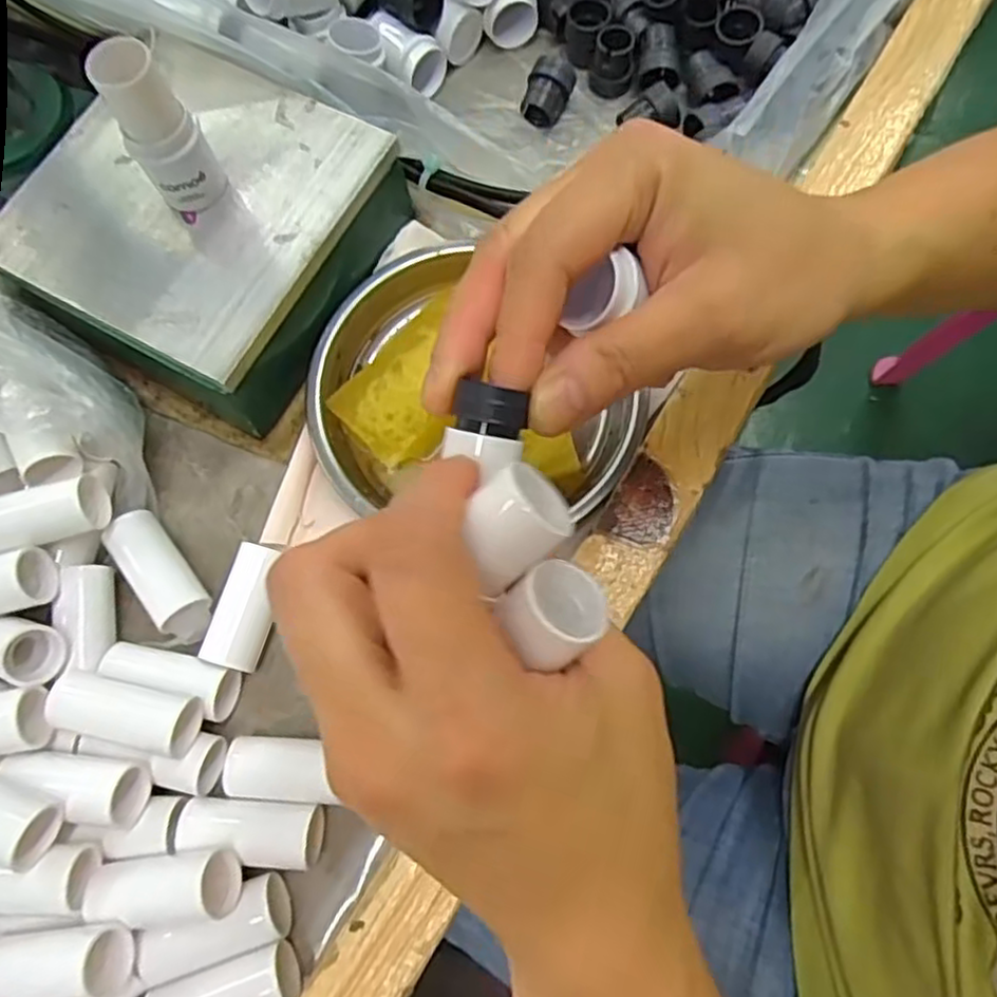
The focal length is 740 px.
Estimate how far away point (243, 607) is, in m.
0.27
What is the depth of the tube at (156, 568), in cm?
28.4
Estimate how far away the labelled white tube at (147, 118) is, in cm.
26.0
